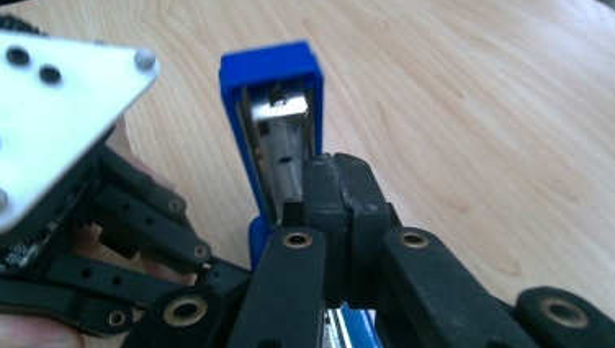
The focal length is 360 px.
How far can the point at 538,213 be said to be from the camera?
0.685 feet

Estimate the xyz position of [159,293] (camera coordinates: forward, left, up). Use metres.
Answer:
(0.130, 0.054, -0.044)

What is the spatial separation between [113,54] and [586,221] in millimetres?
248

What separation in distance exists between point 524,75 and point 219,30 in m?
0.25

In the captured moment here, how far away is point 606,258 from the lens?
7.62 inches

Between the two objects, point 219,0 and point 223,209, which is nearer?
point 223,209

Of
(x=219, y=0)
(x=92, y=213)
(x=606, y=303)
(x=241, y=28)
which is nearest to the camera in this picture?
(x=92, y=213)

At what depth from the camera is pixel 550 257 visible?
0.640 ft

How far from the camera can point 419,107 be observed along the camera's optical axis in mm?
256

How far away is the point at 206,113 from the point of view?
257 mm

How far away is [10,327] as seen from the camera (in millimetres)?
108

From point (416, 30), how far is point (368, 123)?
0.380 feet

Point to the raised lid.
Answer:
[275,124]

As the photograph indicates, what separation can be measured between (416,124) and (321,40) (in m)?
0.11

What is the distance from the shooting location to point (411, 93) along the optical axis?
0.26m

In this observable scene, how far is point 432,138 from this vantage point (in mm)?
240

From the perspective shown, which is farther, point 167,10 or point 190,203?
point 167,10

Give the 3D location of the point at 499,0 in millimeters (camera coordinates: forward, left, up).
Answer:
(325, -178, 161)
